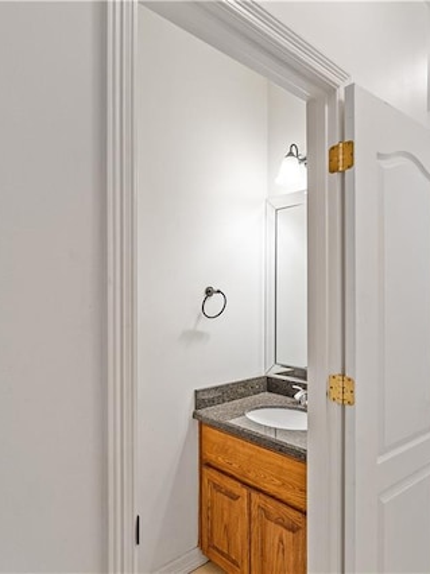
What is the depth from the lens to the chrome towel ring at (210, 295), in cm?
216.9
